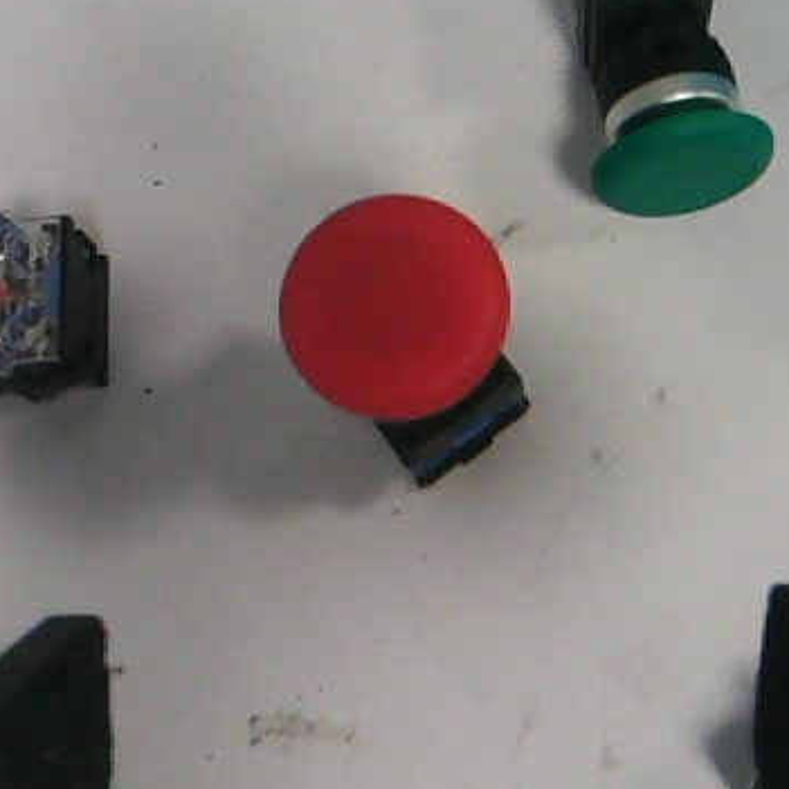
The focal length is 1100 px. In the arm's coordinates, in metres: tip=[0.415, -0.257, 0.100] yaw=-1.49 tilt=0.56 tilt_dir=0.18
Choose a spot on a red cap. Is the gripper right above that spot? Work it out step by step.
Red cap: pixel (396, 288)
Going straight down, the gripper lands at: (479, 592)
Gap right in the image ≈ -0.014 m
Gap up in the image ≈ 0.050 m
Image right, in the arm's axes = (cos(yaw), sin(yaw)) = (cos(-1.49), sin(-1.49)) = (0.081, -0.997)
Image up, in the arm's axes = (-sin(yaw), cos(yaw)) = (0.997, 0.081)
Move = gap right * image right + gap up * image up = -0.014 * (0.081, -0.997) + 0.050 * (0.997, 0.081) = (0.049, 0.018) m
Target = tip + move = (0.415, -0.257) + (0.049, 0.018) = (0.464, -0.239) m
Length of the move = sqrt(0.049^2 + 0.018^2) = 0.052 m
Lined up (within 0.02 m)? 0.052 >= 0.02, so no
